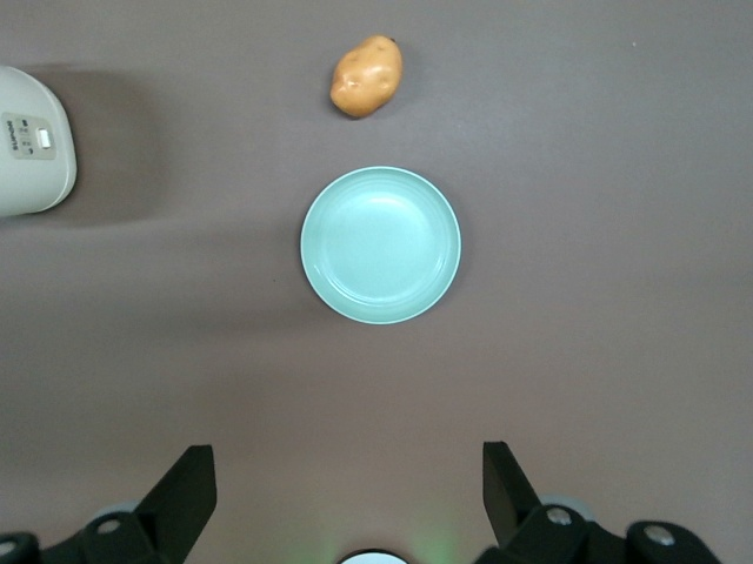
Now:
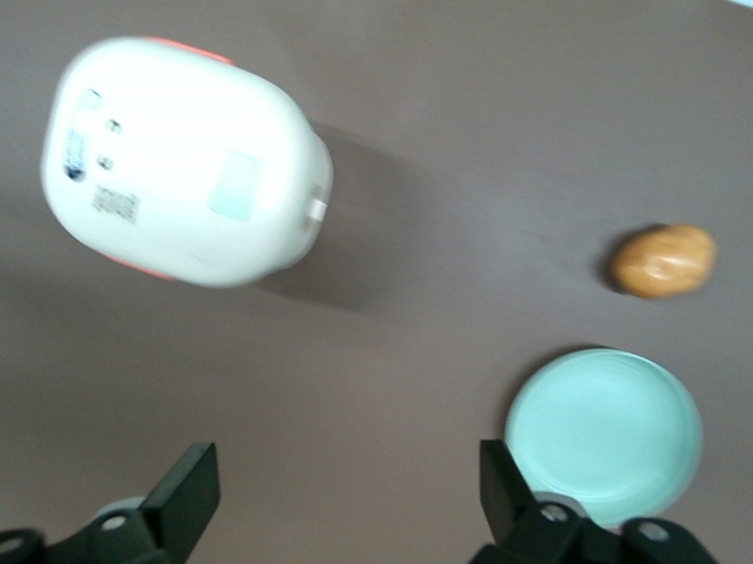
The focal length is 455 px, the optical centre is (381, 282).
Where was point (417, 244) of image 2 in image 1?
[170, 142]
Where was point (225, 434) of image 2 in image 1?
[94, 357]
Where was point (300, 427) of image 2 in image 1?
[149, 329]
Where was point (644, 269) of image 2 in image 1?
[344, 89]
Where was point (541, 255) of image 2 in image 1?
[276, 111]
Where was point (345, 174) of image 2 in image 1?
[83, 103]
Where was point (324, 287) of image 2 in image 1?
[113, 207]
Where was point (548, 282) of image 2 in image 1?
[292, 132]
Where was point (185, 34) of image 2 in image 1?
out of view
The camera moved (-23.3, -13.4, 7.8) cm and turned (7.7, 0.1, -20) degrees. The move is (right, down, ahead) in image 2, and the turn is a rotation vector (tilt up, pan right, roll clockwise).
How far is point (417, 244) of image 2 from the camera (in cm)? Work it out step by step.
Same point in image 1: (170, 142)
Lens distortion: small
Without the rotation = (170, 142) rotated by (-7.7, -0.1, 20) degrees = (226, 145)
Disparity in x = 226 - 417 = -191 px
Pixels from centre = 226 - 381 = -155 px
Depth = (focal length × move right - pixels from centre × move ahead) / disparity = (455 × (-23.3) - (-155) × 7.8) / (-191) = (-10601.5 - (-1209)) / (-191) = -9392.5 / (-191) = 49.2 cm
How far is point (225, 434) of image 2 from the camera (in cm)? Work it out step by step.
Same point in image 1: (94, 357)
Lens distortion: small
Without the rotation = (94, 357) rotated by (-7.7, -0.1, 20) degrees = (69, 314)
Disparity in x = 69 - 225 = -156 px
Pixels from centre = 69 - 381 = -312 px
Depth = (focal length × move right - pixels from centre × move ahead) / disparity = (455 × (-23.3) - (-312) × 7.8) / (-156) = (-10601.5 - (-2433.6)) / (-156) = -8167.9 / (-156) = 52.4 cm
